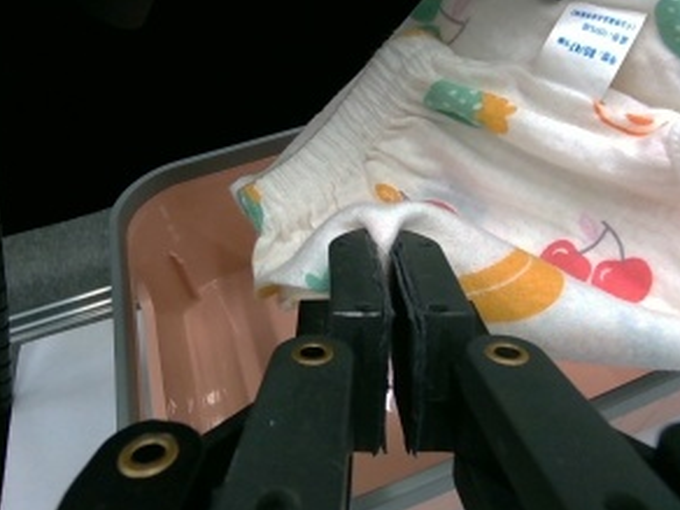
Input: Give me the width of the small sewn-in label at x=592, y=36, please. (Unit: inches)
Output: Something like 1 inch.
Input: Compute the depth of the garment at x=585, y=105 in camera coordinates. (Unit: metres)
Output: That's 0.14 metres.
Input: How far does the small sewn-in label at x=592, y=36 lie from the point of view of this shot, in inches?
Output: The small sewn-in label at x=592, y=36 sits about 6 inches away.
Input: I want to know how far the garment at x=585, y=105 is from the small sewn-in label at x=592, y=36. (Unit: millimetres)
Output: Somewhere around 26 millimetres.
